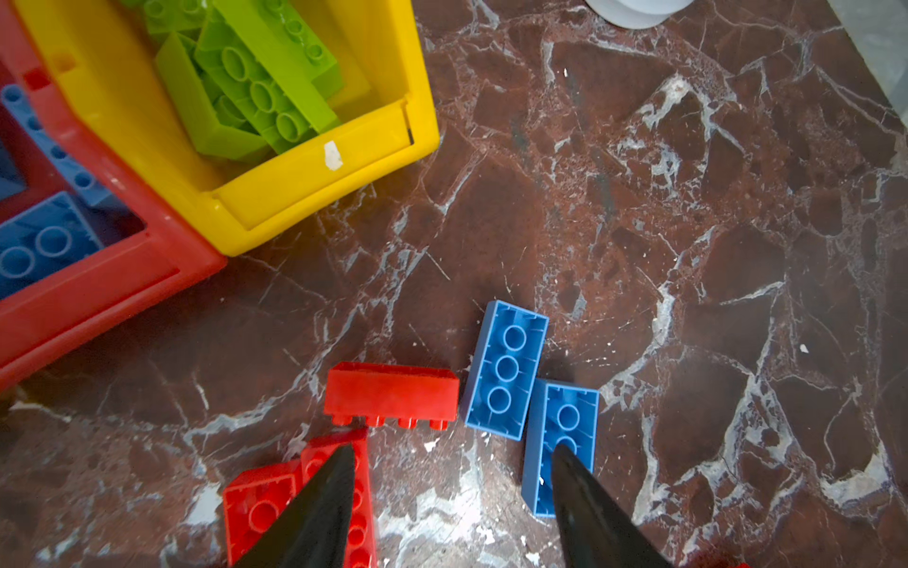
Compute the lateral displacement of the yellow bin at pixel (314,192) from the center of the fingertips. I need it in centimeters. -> 6.7 cm left
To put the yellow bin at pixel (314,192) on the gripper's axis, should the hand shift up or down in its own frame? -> up
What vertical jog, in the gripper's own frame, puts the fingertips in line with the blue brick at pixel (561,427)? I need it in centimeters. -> 5.8 cm down
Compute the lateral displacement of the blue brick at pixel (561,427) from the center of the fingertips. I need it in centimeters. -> 6.0 cm right
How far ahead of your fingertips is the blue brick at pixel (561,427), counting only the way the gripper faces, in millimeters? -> 60 mm
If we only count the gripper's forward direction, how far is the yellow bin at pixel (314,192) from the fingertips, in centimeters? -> 9.3 cm
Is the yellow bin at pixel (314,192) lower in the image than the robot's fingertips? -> no
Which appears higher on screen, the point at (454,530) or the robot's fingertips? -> the robot's fingertips
